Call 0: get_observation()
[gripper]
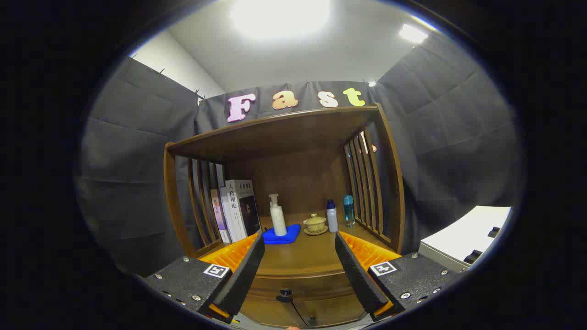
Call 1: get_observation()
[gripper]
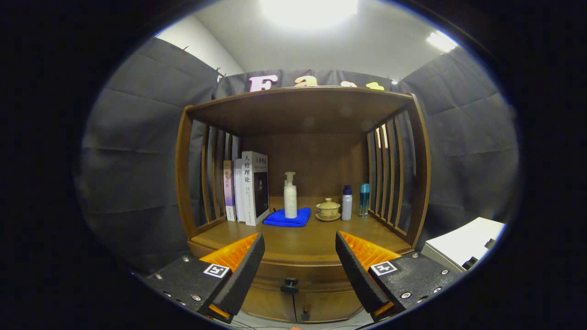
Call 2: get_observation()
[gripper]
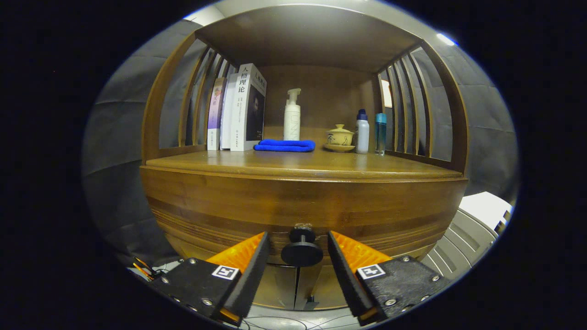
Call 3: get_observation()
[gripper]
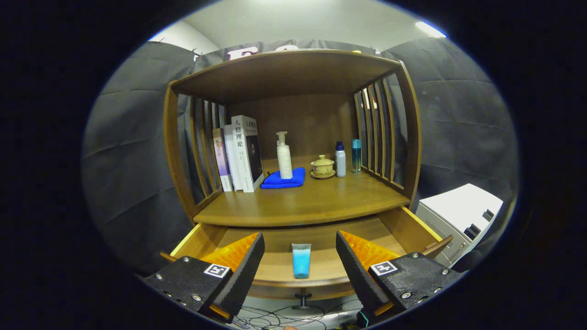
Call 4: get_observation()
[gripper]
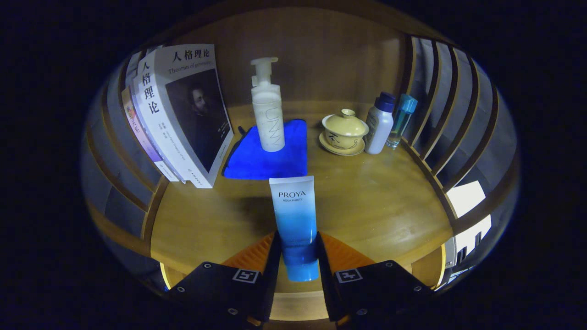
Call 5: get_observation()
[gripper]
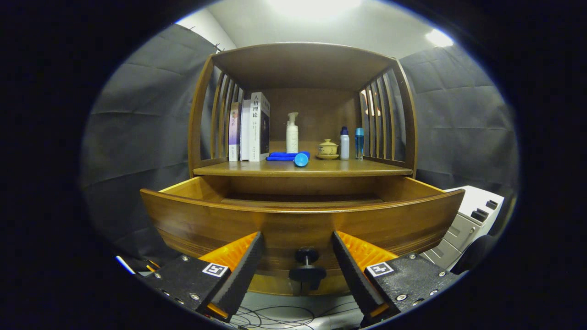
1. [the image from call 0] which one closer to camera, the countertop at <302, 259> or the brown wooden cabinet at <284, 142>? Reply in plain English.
The countertop is in front.
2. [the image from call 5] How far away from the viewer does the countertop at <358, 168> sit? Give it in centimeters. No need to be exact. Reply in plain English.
The countertop at <358, 168> sits about 32 cm away.
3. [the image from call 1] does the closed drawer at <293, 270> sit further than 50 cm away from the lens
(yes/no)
no
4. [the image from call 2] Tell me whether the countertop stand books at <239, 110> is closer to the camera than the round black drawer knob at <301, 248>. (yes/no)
no
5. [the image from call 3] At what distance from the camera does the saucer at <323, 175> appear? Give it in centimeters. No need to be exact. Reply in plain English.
50 cm, roughly.
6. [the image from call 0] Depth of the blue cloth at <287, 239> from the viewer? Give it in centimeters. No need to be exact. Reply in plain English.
It's about 45 cm away.
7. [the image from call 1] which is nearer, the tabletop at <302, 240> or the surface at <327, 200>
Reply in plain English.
The tabletop at <302, 240> is in front.
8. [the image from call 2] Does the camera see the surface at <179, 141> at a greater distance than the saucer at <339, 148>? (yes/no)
no
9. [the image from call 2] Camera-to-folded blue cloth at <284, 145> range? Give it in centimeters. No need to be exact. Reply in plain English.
It's roughly 35 cm from the lens.
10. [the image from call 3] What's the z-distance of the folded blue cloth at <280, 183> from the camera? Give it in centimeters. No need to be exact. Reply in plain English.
Somewhere near 47 cm.
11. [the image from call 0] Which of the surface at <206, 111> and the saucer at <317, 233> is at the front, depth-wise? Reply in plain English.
That would be the saucer at <317, 233>.
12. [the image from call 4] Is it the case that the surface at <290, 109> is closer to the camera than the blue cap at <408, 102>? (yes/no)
no
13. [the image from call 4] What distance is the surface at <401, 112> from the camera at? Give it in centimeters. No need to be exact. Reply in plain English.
22 cm from the camera.
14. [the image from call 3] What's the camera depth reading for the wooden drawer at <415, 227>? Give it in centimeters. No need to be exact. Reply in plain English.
It's 22 cm away.
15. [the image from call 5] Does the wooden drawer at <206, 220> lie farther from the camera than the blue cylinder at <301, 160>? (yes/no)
no
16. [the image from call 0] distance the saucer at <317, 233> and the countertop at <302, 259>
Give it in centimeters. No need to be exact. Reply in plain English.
Somewhere around 16 cm.
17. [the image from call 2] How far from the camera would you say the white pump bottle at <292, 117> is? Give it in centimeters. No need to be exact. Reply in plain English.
37 cm.
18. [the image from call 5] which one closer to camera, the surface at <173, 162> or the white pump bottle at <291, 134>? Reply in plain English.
That's the white pump bottle at <291, 134>.
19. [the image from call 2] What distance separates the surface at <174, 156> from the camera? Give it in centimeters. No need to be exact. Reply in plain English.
Maybe 22 cm.
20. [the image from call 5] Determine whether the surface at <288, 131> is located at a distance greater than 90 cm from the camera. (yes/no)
no
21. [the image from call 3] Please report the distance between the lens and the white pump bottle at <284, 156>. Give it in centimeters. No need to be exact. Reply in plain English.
It's roughly 49 cm from the lens.
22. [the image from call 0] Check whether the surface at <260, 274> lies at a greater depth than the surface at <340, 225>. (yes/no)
no
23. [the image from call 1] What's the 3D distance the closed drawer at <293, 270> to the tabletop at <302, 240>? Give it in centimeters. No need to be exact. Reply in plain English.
Close to 11 cm.
